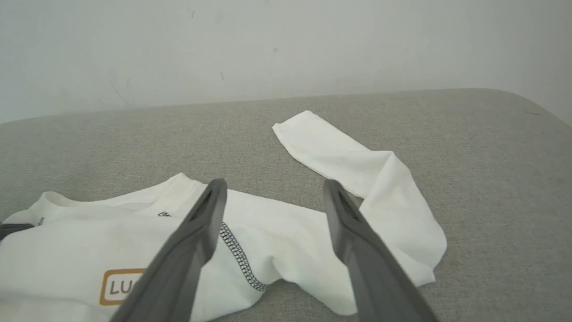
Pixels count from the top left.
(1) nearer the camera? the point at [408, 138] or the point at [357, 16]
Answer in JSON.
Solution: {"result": "point at [408, 138]"}
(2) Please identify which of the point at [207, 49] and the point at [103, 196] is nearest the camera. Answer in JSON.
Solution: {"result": "point at [103, 196]"}
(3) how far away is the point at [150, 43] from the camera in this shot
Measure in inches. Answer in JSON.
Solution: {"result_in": 20.3}
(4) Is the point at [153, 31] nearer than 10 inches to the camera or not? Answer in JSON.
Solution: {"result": false}
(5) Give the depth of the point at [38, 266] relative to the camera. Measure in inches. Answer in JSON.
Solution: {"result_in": 7.1}
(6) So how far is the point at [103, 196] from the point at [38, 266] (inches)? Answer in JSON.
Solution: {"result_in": 4.0}
